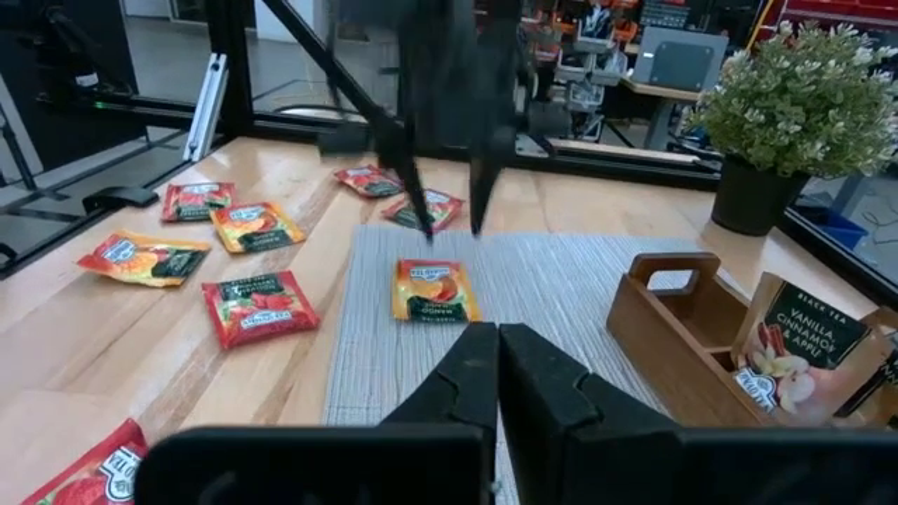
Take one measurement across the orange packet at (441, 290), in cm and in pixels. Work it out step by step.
Real size ~ 6.3 cm
Edges: (392, 290), (470, 290)
Size in the image = 470 - 392 = 78 px
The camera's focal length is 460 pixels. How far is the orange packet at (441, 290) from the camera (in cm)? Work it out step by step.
Distance from the camera = focal length * real size / size in the image = 460 * 6.3 / 78 = 37.2 cm
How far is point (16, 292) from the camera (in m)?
0.31
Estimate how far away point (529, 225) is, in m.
0.49
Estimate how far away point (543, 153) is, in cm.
64.7
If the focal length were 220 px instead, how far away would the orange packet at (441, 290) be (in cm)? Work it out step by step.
Distance from the camera = focal length * real size / size in the image = 220 * 6.3 / 78 = 17.8 cm
